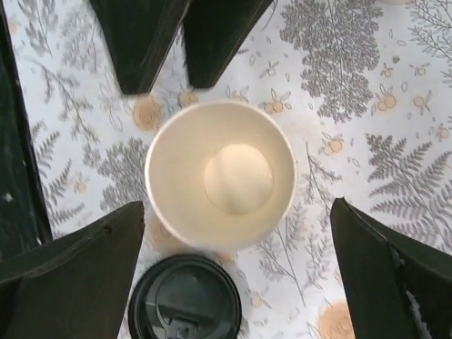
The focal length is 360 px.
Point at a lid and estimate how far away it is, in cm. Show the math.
Position in the image: (184, 305)
Edge pixels: (129, 320), (240, 309)
Size in the image = √((240 - 129)² + (320 - 309)²) = 112 px
Physical size ≈ 9.4 cm
Depth = focal length · physical size / size in the image = 360 · 9.4 / 112 = 30.2 cm
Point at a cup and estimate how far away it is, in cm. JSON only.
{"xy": [220, 166], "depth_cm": 31.7}
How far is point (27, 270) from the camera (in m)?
0.078
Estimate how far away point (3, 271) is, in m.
0.077
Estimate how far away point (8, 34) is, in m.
0.347
